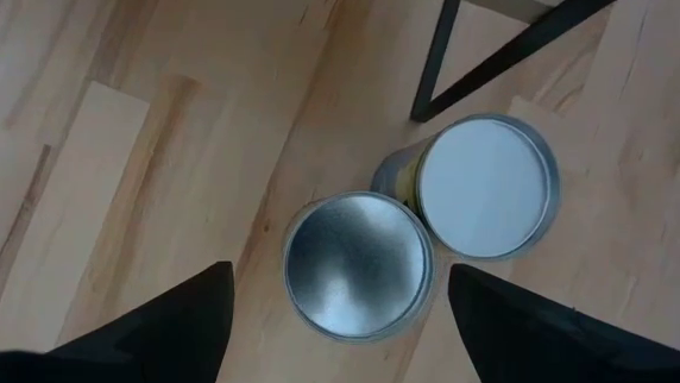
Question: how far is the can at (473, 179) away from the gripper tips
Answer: 0.099 meters

